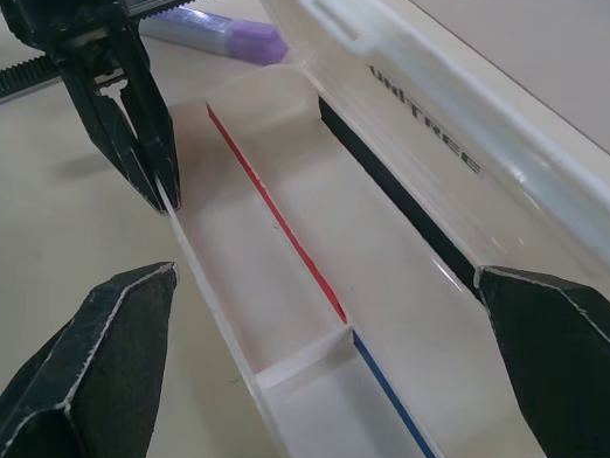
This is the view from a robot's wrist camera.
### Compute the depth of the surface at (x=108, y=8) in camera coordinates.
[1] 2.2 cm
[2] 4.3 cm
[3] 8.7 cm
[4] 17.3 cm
4

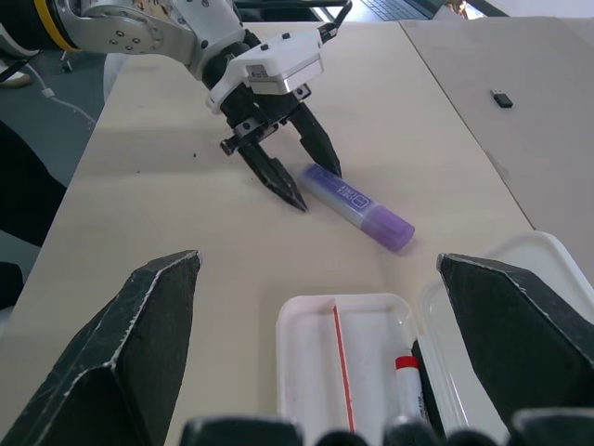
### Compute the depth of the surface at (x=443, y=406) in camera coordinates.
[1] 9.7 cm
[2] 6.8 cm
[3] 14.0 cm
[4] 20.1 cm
4

